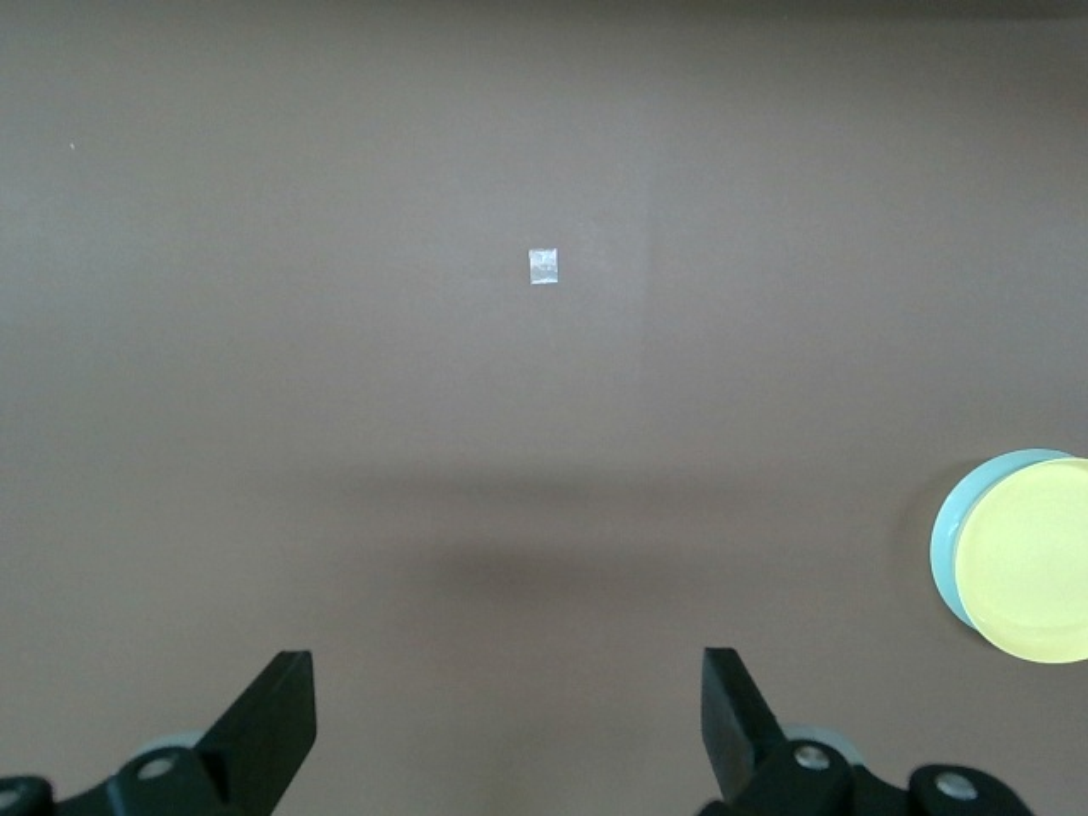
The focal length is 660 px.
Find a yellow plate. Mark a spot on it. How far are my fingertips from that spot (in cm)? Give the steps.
Where the fingertips would meet: at (508, 664), depth ≈ 16.4 cm
Yellow plate: at (1034, 563), depth ≈ 58.5 cm
Forward = object depth - fingertip depth = 58.5 - 16.4 = 42.1 cm
Right of the fingertips ≈ 44.5 cm
Down from the fingertips ≈ 7.1 cm
Distance = √(forward² + right² + down²) = √(42.1² + 44.5² + 7.1²) = 61.7 cm
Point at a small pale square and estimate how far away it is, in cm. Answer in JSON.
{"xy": [544, 267], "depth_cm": 57.7}
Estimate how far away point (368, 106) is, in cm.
56.4
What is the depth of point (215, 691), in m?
0.625
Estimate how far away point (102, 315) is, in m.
0.586
